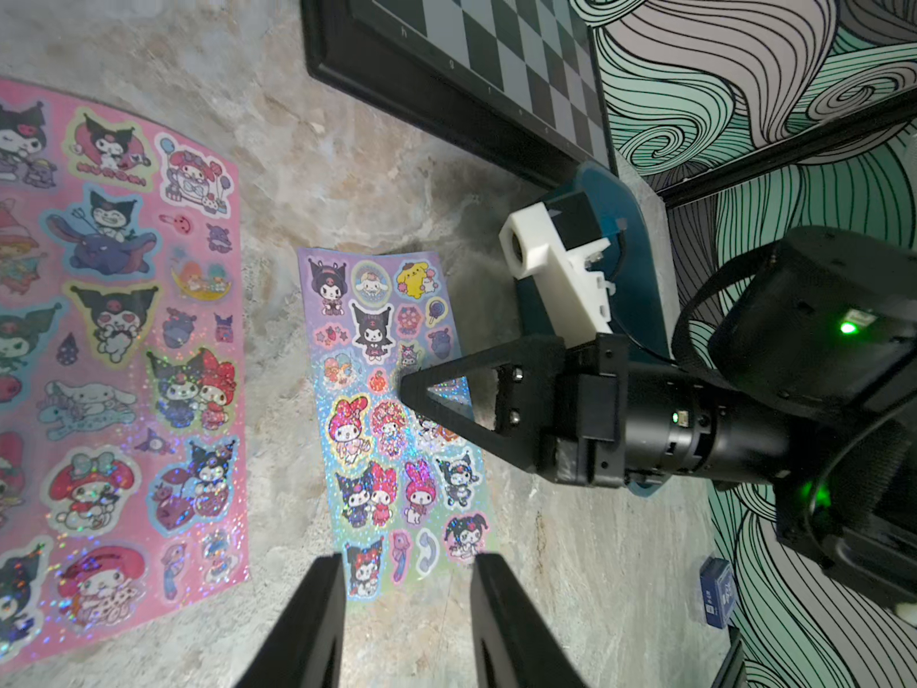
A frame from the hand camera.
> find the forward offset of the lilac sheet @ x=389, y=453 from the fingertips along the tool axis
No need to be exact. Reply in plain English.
Ignoring sideways offset, the lilac sheet @ x=389, y=453 is ahead of the fingertips along the approach axis by 4 inches.
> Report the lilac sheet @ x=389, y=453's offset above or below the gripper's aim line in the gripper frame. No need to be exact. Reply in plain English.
In the gripper frame, the vertical correction needed to align with the lilac sheet @ x=389, y=453 is 2 inches down.
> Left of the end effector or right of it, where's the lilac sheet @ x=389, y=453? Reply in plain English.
Compared with the jaws, the lilac sheet @ x=389, y=453 is off to the left.
